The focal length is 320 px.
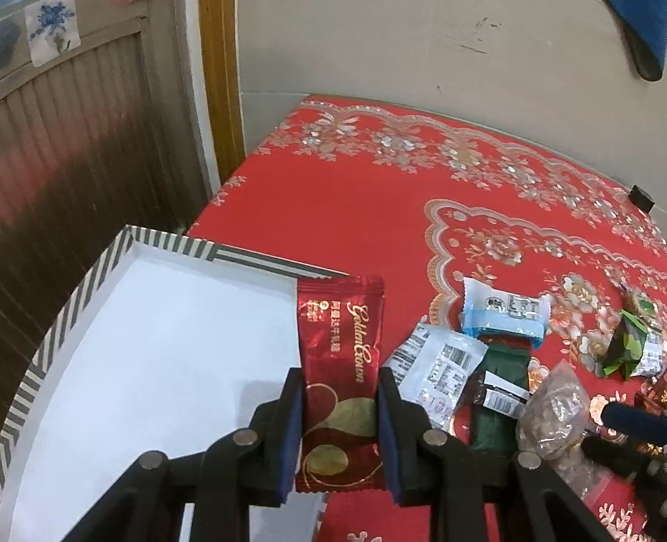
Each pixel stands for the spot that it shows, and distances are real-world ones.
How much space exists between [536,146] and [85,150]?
793mm

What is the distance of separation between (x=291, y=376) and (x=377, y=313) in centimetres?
4.0

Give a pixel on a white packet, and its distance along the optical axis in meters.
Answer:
(437, 369), 0.187 meters

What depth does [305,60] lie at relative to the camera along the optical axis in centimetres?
53.2

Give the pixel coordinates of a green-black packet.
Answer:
[624,348]

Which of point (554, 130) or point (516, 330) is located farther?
point (554, 130)

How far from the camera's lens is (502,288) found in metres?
0.261

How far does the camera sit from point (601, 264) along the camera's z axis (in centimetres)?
30.6

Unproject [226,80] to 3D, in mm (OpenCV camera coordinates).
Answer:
(-217, -390, 530)

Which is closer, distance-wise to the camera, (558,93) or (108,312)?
(108,312)

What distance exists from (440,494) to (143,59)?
573 mm

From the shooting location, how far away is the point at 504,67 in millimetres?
456

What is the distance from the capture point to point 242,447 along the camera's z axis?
71mm

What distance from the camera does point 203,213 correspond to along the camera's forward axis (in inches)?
11.93

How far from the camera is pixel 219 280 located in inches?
9.53

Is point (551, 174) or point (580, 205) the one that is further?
point (551, 174)

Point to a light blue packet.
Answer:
(502, 314)

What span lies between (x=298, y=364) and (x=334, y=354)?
0.100 meters

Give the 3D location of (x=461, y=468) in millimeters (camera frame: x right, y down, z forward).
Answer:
(31, 47, 60)

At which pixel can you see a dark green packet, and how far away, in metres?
(492,434), 0.167 metres

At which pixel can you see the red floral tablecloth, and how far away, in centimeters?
(368, 209), 32.0 centimeters

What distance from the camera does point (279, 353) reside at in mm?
207
